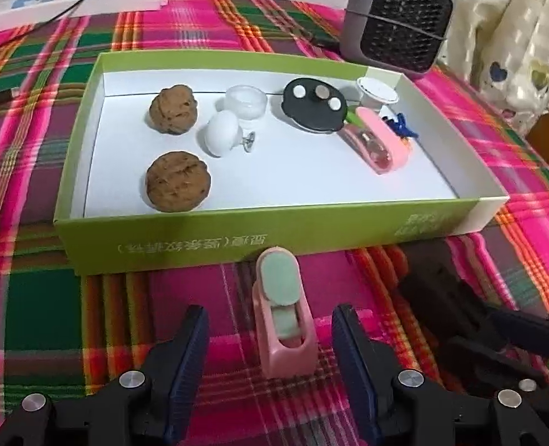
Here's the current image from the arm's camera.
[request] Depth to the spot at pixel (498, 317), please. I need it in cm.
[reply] 13.9 centimetres.
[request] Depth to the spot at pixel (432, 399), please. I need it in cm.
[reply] 6.7 centimetres.
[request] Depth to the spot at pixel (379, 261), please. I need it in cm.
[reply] 16.9 centimetres.
